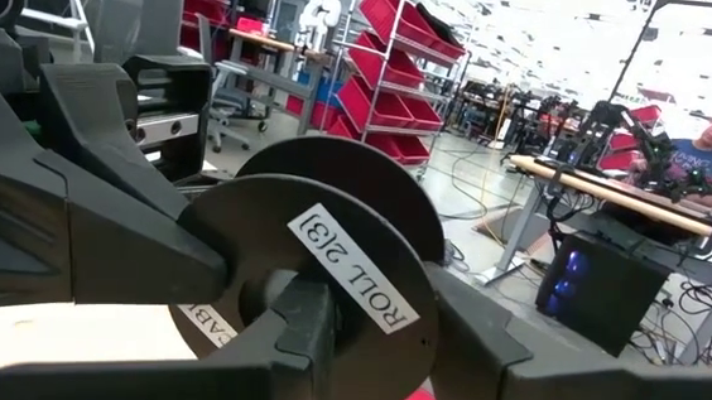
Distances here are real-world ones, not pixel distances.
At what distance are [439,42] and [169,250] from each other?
346.9 centimetres

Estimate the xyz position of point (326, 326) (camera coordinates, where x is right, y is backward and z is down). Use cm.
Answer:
(-0.5, -7.2, 2.2)

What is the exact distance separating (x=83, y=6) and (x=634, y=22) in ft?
16.994

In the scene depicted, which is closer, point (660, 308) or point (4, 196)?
point (4, 196)

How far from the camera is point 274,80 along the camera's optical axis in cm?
343.9

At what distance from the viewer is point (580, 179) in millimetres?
2095

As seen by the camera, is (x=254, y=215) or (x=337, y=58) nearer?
(x=254, y=215)

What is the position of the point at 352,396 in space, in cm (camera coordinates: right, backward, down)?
(-0.1, -9.4, 4.6)

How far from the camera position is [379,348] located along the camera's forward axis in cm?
8.8

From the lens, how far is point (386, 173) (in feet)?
0.345

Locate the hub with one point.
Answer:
[278,283]

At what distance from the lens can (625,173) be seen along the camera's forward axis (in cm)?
248.2

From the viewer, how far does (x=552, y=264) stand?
2.345 m

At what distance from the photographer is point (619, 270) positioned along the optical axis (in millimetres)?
2070

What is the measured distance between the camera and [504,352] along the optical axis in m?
0.062

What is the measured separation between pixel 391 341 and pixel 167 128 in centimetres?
13.5
